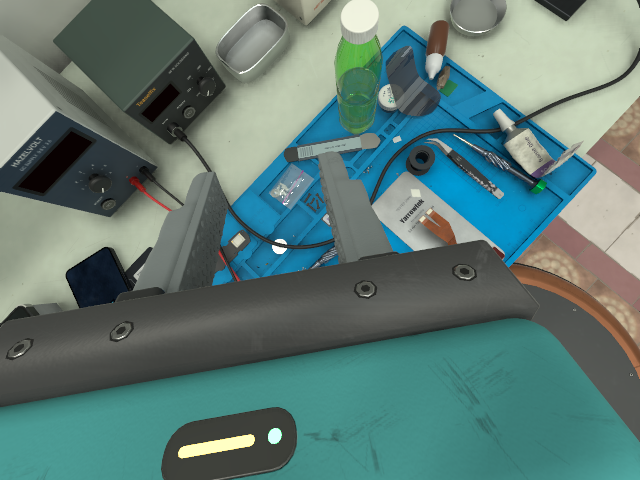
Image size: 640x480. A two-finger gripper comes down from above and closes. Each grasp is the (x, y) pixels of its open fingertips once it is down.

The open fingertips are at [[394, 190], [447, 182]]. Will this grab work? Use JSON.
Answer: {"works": false, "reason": "misses"}

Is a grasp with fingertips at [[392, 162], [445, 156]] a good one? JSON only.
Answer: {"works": true}

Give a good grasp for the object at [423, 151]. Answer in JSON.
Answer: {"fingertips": [[400, 153], [437, 172]]}

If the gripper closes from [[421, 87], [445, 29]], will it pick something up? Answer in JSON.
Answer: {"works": false, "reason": "blocked"}

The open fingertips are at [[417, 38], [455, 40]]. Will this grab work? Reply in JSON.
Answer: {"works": true}

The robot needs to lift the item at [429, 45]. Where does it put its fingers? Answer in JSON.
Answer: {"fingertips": [[421, 30], [444, 80]]}

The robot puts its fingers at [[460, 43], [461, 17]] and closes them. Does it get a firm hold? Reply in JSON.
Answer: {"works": true}

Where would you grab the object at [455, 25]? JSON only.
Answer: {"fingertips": [[459, 44], [469, 25]]}

